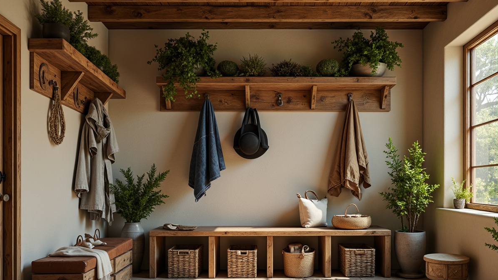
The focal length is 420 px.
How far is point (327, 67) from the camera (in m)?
4.32
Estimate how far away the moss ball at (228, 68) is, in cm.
431.2
